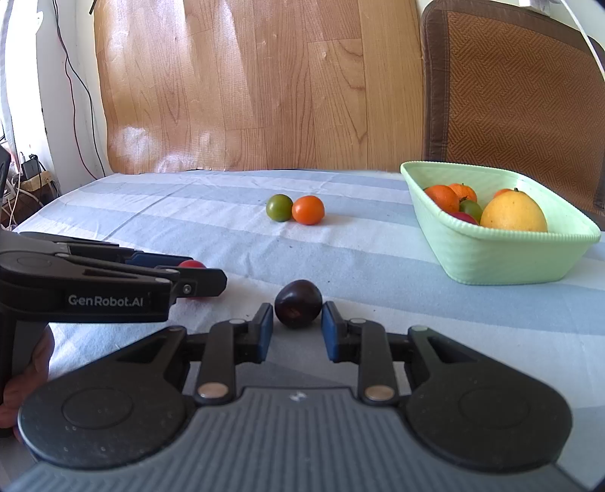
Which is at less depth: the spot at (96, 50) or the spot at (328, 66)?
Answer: spot at (328, 66)
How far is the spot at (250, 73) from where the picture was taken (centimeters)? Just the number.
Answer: 43
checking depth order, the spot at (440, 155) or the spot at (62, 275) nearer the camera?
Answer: spot at (62, 275)
